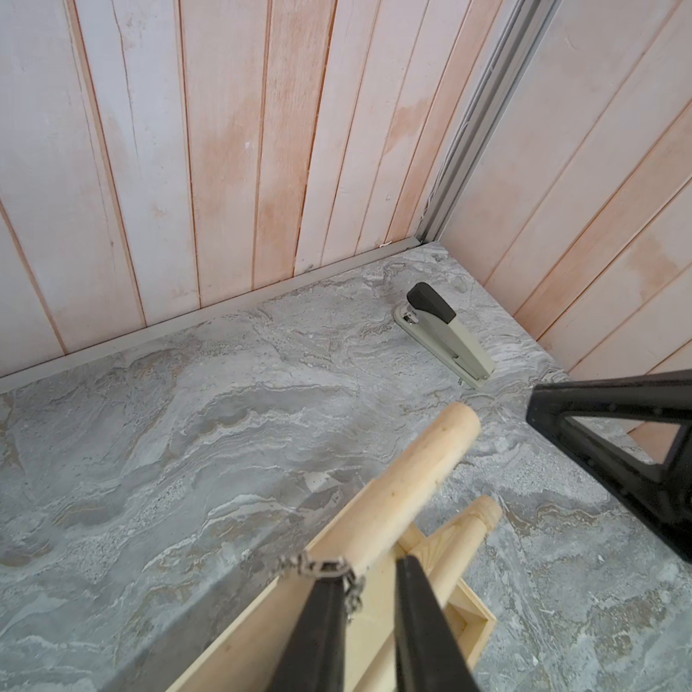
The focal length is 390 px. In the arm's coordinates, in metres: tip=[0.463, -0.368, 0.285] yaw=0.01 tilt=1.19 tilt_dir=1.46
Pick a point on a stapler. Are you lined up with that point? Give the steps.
Stapler: at (428, 320)
Going straight down, the gripper lands at: (269, 660)
Error right in the image ≈ 0.144 m
Error up in the image ≈ 0.331 m
Image right, in the arm's axes = (cos(yaw), sin(yaw)) = (cos(0.01), sin(0.01)) = (1.000, 0.010)
Image up, in the arm's axes = (-sin(yaw), cos(yaw)) = (-0.010, 1.000)
Move = error right × image right + error up × image up = 0.144 × (1.000, 0.010) + 0.331 × (-0.010, 1.000) = (0.141, 0.332) m
Goal = tip + move = (0.463, -0.368) + (0.141, 0.332) = (0.604, -0.036) m
Length of the move = √(0.141² + 0.332²) = 0.361 m
Lined up (within 0.02 m)? 0.361 ≥ 0.02, so no
